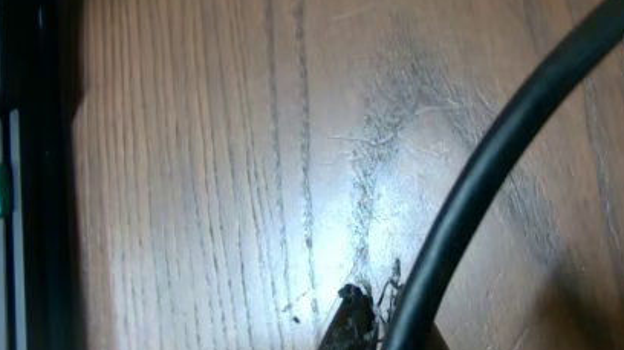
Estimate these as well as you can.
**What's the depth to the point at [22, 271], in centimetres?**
21.6 centimetres

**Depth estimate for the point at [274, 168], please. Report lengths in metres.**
0.178 metres

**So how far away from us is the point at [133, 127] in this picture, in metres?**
0.220 metres

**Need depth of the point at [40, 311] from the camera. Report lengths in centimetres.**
21.6 centimetres

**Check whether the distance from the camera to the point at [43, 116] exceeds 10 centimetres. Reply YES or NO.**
YES

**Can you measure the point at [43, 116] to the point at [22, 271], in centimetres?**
7.0 centimetres

